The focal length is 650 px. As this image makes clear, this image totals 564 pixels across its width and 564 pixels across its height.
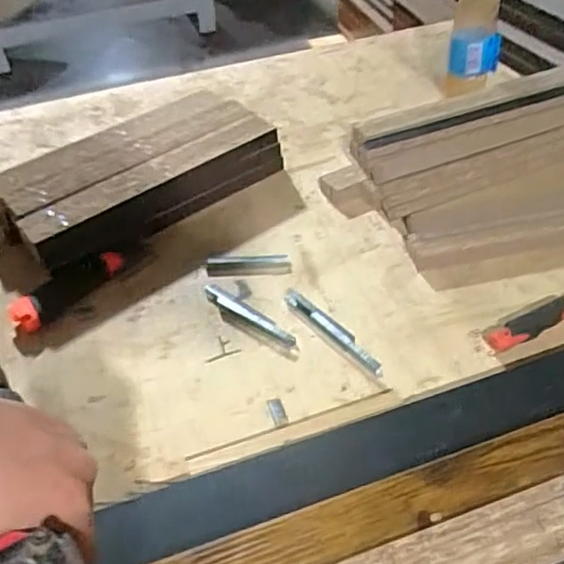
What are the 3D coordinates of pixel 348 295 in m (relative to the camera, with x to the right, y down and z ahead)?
(0.067, 0.014, 0.652)

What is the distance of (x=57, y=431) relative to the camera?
33.4 centimetres

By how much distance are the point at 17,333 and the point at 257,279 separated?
0.241 m

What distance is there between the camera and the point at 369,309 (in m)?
0.631

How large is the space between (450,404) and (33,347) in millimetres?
390

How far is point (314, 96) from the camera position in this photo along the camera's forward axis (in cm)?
99.8

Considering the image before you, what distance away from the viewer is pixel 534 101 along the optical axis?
81.5 centimetres

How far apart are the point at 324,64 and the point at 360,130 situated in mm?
319

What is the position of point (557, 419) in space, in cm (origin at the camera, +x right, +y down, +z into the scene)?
(20.9, 10.4, 48.8)

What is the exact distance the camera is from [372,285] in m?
0.660

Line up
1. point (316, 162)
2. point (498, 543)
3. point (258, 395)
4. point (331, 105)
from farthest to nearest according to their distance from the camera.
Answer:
point (331, 105), point (316, 162), point (258, 395), point (498, 543)

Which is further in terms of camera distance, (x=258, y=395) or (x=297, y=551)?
(x=258, y=395)

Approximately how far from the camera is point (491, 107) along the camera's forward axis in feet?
2.640

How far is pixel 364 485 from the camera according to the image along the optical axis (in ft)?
1.503

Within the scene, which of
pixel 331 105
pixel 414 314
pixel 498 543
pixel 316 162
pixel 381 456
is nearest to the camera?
pixel 498 543

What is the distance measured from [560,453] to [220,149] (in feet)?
1.620

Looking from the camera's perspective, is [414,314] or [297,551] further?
[414,314]

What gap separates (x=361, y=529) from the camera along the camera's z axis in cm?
43.4

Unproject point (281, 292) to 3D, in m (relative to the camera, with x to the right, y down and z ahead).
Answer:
(0.000, 0.010, 0.651)

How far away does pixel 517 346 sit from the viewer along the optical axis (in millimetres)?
576

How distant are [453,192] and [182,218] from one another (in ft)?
1.026

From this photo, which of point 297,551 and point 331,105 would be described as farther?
point 331,105

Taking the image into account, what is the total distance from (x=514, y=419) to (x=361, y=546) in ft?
0.552
